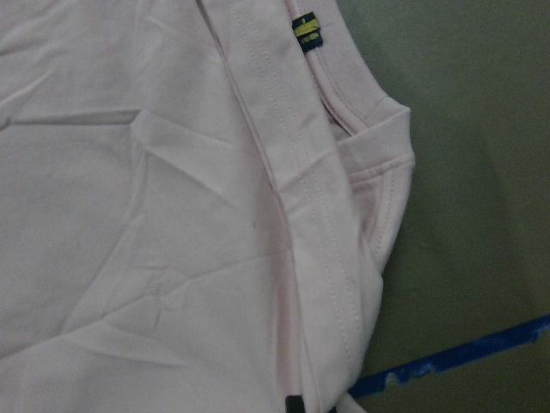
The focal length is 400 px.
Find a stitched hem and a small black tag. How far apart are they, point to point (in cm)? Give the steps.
Stitched hem: at (302, 216), depth ≈ 18.3 cm
Small black tag: at (305, 29), depth ≈ 19.7 cm
Gap across the image ≈ 9.2 cm
Depth gap = 19.7 - 18.3 = 1.4 cm
Distance = √(gap across the image² + depth gap²) = √(9.2² + 1.4²) = 9.3 cm
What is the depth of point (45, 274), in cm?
22.1
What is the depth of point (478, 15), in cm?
19.2
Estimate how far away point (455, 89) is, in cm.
19.5
